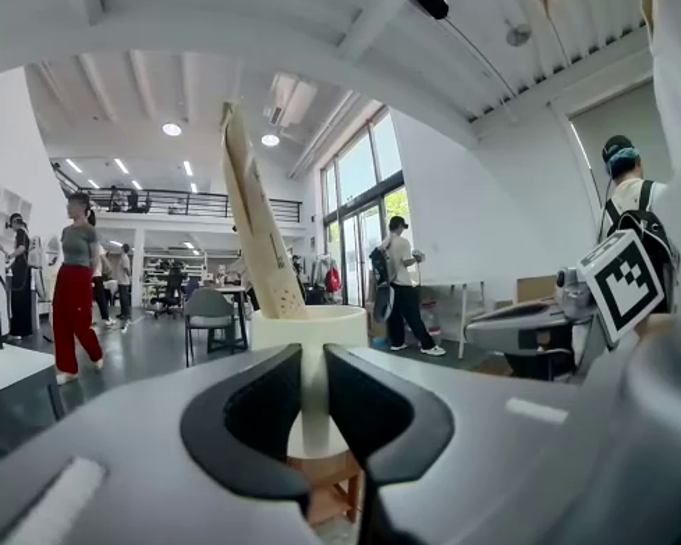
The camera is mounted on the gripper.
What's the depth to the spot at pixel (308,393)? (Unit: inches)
Close to 4.2in.
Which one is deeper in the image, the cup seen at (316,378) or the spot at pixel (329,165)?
The spot at pixel (329,165) is the more distant one.
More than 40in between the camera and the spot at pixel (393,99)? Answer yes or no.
Yes.
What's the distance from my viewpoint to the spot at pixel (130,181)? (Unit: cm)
543.0cm or so.
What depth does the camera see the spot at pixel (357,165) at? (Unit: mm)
Roughly 5102mm.
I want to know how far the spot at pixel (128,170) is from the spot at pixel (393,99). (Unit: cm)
Around 924.4cm.
